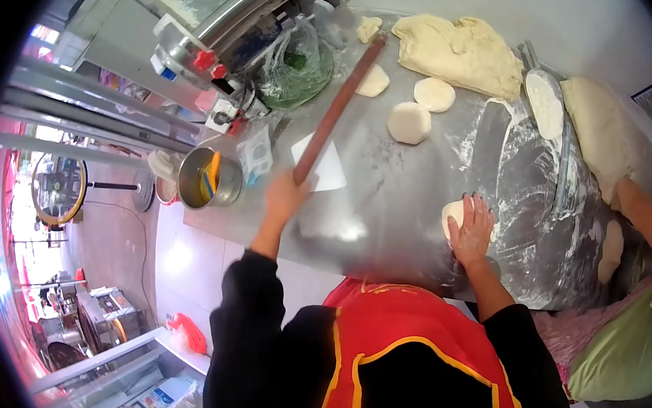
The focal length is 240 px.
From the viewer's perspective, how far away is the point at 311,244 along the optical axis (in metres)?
0.57

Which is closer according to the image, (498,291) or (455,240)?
(498,291)

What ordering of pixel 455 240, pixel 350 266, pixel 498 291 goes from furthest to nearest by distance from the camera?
pixel 350 266 > pixel 455 240 > pixel 498 291

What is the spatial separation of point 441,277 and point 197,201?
2.050 feet

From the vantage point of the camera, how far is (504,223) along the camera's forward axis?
45.4 cm

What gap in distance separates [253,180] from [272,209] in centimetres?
19.4

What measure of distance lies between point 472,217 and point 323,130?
14.56 inches

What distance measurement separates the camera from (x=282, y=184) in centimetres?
43.6

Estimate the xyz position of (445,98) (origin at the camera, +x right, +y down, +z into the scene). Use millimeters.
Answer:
(275, -257, 473)

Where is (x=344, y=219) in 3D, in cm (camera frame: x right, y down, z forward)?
(4.2, 3.4, 54.0)

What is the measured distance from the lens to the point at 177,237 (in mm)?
1586

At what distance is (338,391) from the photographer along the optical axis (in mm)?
165

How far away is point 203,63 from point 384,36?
38.5cm

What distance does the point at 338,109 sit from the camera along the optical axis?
1.499ft

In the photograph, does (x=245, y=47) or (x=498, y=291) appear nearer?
(x=498, y=291)

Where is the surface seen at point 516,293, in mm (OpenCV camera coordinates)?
(487, 227, 434)

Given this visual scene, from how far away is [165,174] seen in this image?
2.361 feet

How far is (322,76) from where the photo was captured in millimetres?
519

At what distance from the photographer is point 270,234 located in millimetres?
396

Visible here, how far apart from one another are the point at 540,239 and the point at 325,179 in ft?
1.93

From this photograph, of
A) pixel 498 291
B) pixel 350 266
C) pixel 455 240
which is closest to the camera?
pixel 498 291

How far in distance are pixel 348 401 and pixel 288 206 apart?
32.8cm
